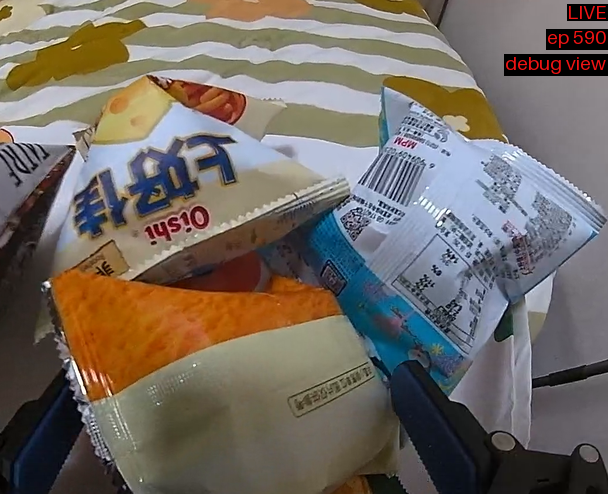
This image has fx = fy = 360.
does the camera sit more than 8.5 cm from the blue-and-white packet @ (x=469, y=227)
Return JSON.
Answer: {"answer": true}
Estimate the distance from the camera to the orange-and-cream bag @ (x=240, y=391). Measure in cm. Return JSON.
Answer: {"answer_cm": 7.8}
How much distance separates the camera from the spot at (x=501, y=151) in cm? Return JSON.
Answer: {"answer_cm": 11.8}
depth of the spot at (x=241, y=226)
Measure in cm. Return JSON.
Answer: {"answer_cm": 10.7}
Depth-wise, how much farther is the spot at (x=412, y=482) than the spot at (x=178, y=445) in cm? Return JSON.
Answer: {"answer_cm": 6.5}
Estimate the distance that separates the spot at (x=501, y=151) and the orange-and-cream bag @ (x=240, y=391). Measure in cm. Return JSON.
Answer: {"answer_cm": 12.0}
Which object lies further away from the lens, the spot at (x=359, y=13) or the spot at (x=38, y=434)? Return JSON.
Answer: {"answer": "spot at (x=359, y=13)"}
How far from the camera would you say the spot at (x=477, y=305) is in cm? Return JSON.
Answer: {"answer_cm": 11.7}
